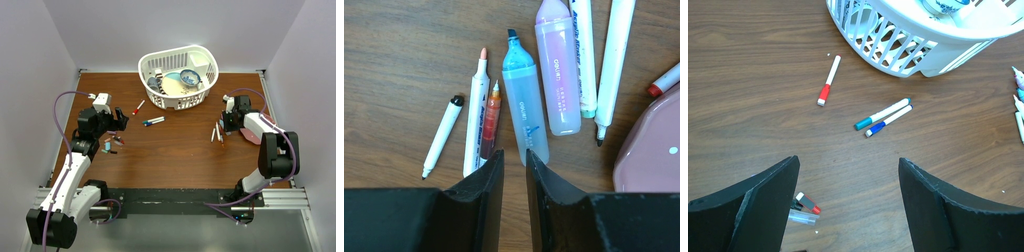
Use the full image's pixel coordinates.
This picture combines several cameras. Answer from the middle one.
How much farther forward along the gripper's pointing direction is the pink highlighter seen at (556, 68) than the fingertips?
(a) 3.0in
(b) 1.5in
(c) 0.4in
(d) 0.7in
(b) 1.5in
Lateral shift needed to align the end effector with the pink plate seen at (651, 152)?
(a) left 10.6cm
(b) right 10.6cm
(b) right 10.6cm
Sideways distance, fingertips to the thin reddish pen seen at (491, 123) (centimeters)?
left 1.8cm
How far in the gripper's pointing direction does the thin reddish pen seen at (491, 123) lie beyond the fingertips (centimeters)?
2.3cm
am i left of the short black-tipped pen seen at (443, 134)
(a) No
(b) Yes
(a) No
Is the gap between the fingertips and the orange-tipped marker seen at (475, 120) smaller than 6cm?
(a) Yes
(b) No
(a) Yes
